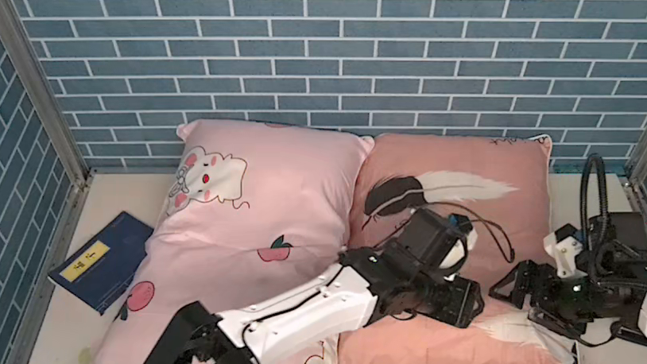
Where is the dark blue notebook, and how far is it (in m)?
(102, 272), 1.061 m
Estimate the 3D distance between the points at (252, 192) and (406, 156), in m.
0.323
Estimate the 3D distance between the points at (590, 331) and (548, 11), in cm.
53.5
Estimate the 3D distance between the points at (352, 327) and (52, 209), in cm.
80.4
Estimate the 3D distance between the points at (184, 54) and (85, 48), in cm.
17.3
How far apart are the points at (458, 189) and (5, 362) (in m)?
0.860
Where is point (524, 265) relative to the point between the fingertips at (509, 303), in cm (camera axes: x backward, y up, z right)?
7.7, 6.3, -0.3
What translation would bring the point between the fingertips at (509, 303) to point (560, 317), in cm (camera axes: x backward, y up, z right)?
9.6, -0.6, 4.0
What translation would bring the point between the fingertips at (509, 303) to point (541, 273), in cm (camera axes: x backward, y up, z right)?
9.7, 5.3, 1.4
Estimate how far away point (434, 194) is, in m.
1.091
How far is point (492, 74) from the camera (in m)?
1.092
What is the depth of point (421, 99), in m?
1.141
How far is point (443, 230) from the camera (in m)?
0.698
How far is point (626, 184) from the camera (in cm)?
124.5
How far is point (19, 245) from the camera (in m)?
1.054
